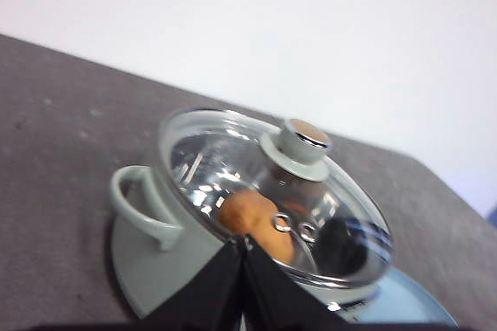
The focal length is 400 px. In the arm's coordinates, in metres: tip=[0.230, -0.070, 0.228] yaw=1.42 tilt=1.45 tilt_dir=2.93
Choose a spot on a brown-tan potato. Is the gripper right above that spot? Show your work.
Brown-tan potato: pixel (253, 214)
Spot straight below the gripper: below the image
Gap right in the image ≈ 0.064 m
Gap up in the image ≈ 0.204 m
Image right, in the arm's axes = (cos(yaw), sin(yaw)) = (cos(1.42), sin(1.42)) = (0.150, 0.989)
Image up, in the arm's axes = (-sin(yaw), cos(yaw)) = (-0.989, 0.150)
Move = gap right · image right + gap up · image up = 0.064 · (0.150, 0.989) + 0.204 · (-0.989, 0.150) = (-0.192, 0.094) m
New position = tip + move = (0.230, -0.070) + (-0.192, 0.094) = (0.038, 0.024) m
Distance to move = √((-0.192)² + 0.094²) = 0.214 m
Lined up (within 0.02 m)? 0.214 ≥ 0.02, so no
